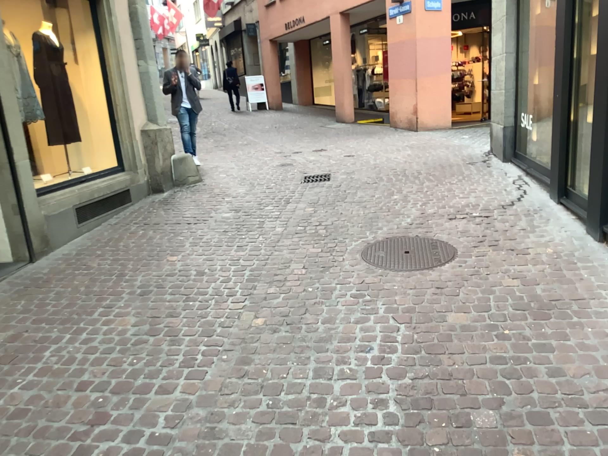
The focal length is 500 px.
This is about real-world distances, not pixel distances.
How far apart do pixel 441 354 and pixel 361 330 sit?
1.56 feet

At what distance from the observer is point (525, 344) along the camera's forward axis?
2449 mm

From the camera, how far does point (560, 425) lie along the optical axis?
6.29ft

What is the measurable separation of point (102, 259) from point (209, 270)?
41.8 inches

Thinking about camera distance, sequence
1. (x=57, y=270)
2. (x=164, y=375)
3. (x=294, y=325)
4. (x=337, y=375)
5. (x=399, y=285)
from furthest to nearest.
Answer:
(x=57, y=270)
(x=399, y=285)
(x=294, y=325)
(x=164, y=375)
(x=337, y=375)

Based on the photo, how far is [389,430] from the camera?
201 centimetres

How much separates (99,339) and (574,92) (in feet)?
13.6

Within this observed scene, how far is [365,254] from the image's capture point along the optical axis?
12.7 ft

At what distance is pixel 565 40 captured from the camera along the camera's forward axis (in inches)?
168

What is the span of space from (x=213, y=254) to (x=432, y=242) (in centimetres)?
177

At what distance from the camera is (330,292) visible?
3.30 m

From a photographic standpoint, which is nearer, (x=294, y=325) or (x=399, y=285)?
(x=294, y=325)

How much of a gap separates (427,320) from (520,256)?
1.12 meters

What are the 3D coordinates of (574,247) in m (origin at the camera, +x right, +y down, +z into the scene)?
(1.94, 0.13, 3.54)

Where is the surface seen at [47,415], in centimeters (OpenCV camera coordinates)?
(-115, 86, 231)

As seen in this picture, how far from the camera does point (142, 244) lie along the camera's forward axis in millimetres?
4527

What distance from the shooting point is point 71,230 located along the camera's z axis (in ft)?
15.5

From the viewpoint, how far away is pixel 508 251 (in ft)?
11.8

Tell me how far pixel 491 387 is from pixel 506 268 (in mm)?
1327

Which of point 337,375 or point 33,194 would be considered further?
point 33,194

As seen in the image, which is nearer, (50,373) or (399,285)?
(50,373)

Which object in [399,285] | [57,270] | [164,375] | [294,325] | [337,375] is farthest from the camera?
[57,270]

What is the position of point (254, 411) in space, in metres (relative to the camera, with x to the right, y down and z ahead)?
(-0.20, 0.81, 2.22)
